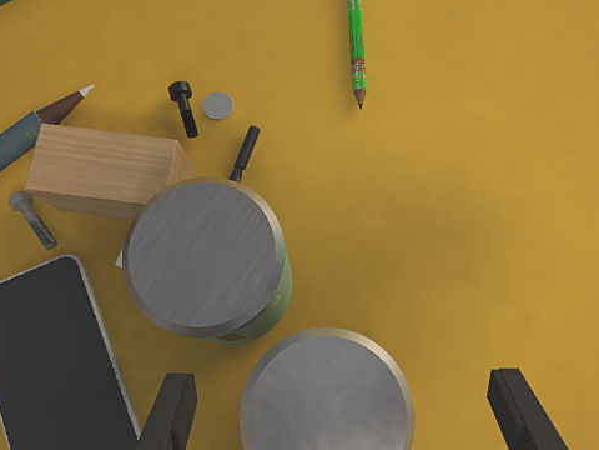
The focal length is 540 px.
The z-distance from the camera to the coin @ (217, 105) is 38 cm.
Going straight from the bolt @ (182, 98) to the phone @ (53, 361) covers 19 cm.
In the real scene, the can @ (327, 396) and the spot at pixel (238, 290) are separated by 6 cm, point to point.
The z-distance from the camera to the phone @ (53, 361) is 33 cm.
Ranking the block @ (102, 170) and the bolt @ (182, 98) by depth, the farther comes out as the bolt.
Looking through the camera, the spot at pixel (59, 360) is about 33 cm away.
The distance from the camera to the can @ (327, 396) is 23 cm.
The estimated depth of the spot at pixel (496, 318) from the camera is 34 cm.
